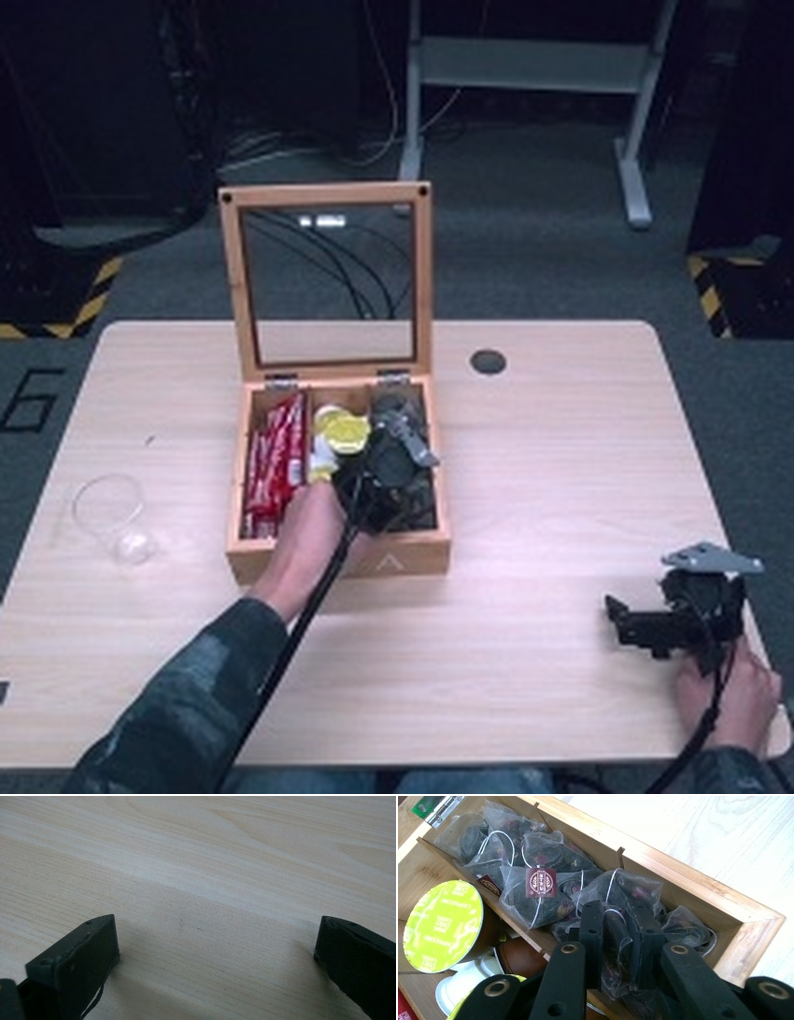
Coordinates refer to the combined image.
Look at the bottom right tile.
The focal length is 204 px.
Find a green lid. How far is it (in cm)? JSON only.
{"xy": [442, 924], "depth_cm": 11.3}
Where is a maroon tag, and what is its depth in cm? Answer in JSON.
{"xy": [541, 883], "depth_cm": 13.5}
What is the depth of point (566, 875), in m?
0.14
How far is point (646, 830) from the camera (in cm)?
19.8
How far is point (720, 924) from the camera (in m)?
0.10
